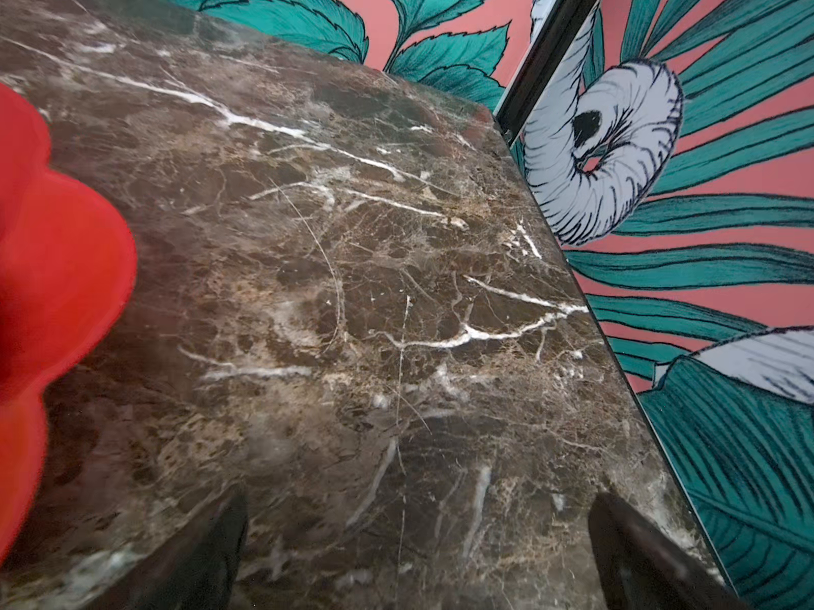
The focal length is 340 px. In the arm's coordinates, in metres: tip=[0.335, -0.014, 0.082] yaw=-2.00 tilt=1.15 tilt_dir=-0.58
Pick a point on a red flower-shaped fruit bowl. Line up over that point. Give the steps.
Red flower-shaped fruit bowl: at (51, 244)
Spot straight below the gripper: (360, 540)
Offset right in the picture ~ -0.132 m
Offset up in the picture ~ 0.079 m
Picture right, in the arm's axes = (cos(yaw), sin(yaw)) = (cos(-2.00), sin(-2.00)) = (-0.416, -0.909)
Picture up, in the arm's axes = (-sin(yaw), cos(yaw)) = (0.909, -0.416)
Move = offset right * picture right + offset up * picture up = -0.132 * (-0.416, -0.909) + 0.079 * (0.909, -0.416) = (0.127, 0.087) m
New position = tip + move = (0.335, -0.014) + (0.127, 0.087) = (0.462, 0.073) m
Distance to move = sqrt(0.127**2 + 0.087**2) = 0.154 m
Lined up before the move (within 0.02 m)? 0.154 >= 0.02, so no
